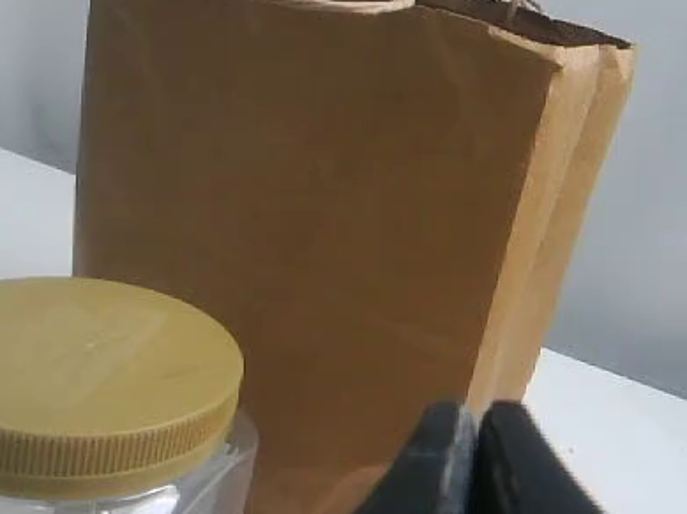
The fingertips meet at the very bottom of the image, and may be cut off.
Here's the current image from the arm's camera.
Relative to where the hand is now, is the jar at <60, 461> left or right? Left
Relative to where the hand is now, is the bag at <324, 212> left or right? Left
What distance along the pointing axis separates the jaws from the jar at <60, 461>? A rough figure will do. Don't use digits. Three inches
